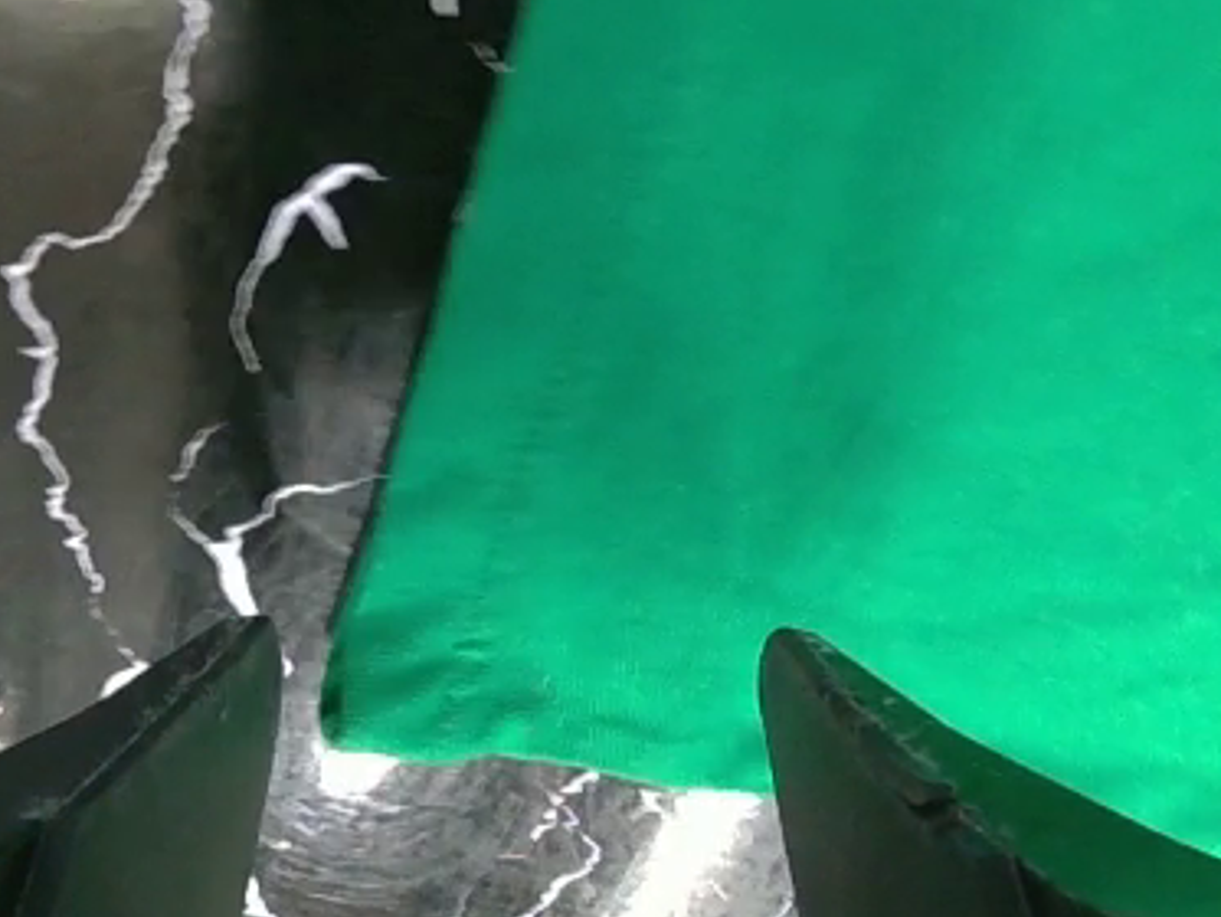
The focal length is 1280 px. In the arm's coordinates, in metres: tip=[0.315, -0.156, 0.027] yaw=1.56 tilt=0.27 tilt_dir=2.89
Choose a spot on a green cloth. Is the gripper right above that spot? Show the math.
Green cloth: at (1013, 270)
Spot straight below the gripper: (511, 574)
Gap right in the image: about 0.056 m
Gap up in the image: about 0.043 m
Image right, in the arm's axes = (cos(yaw), sin(yaw)) = (cos(1.56), sin(1.56)) = (0.011, 1.000)
Image up, in the arm's axes = (-sin(yaw), cos(yaw)) = (-1.000, 0.011)
Move = gap right * image right + gap up * image up = 0.056 * (0.011, 1.000) + 0.043 * (-1.000, 0.011) = (-0.042, 0.056) m
New position = tip + move = (0.315, -0.156) + (-0.042, 0.056) = (0.273, -0.100) m
Distance to move = sqrt((-0.042)^2 + 0.056^2) = 0.070 m
Lined up (within 0.02 m)? 0.070 >= 0.02, so no
